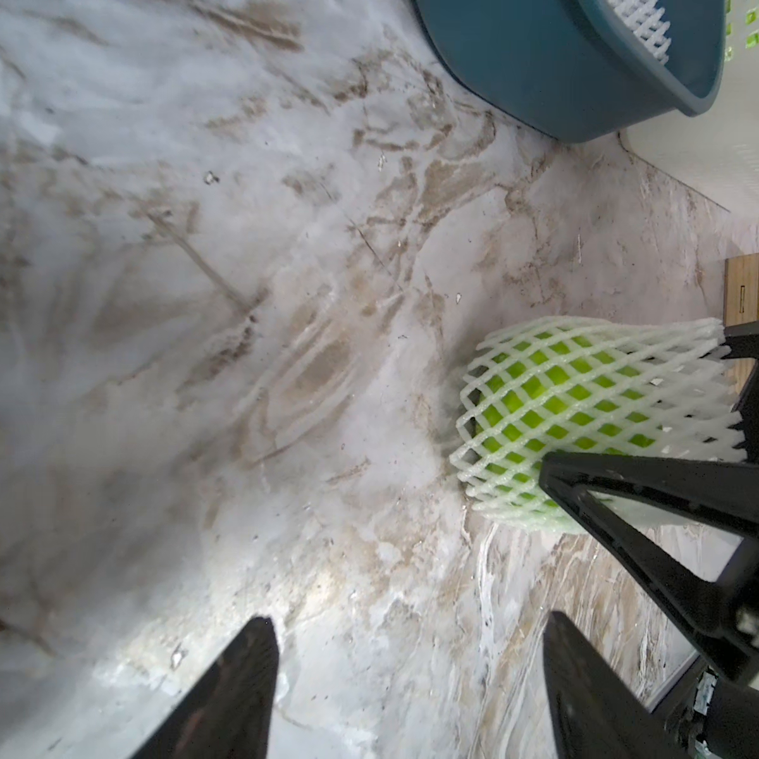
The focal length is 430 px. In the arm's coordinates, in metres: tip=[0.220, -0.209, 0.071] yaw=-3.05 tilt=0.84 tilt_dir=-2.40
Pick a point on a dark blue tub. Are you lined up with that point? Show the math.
Dark blue tub: pixel (568, 79)
Where the gripper would land if it went straight down: (295, 561)
Error right in the image: about 0.091 m
Error up in the image: about 0.164 m
Image right, in the arm's axes = (cos(yaw), sin(yaw)) = (cos(-3.05), sin(-3.05)) = (-0.996, -0.091)
Image up, in the arm's axes = (-sin(yaw), cos(yaw)) = (0.091, -0.996)
Move = error right * image right + error up * image up = 0.091 * (-0.996, -0.091) + 0.164 * (0.091, -0.996) = (-0.076, -0.172) m
Goal = tip + move = (0.220, -0.209) + (-0.076, -0.172) = (0.144, -0.381) m
Length of the move = sqrt((-0.076)^2 + (-0.172)^2) = 0.188 m
Lined up (within 0.02 m)? 0.188 >= 0.02, so no
